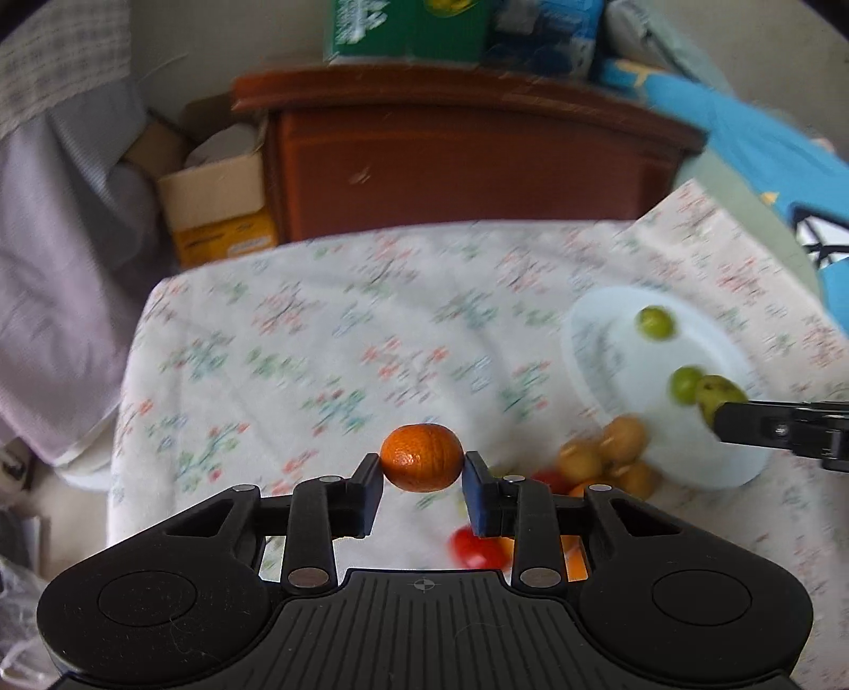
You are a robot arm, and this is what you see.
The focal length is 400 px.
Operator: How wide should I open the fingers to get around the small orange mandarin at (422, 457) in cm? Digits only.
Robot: 3.1
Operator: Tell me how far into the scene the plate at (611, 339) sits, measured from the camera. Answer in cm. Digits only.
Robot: 29.4
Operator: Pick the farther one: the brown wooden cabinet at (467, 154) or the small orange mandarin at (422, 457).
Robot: brown wooden cabinet
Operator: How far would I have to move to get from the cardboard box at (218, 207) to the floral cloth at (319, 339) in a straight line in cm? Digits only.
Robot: 25.9
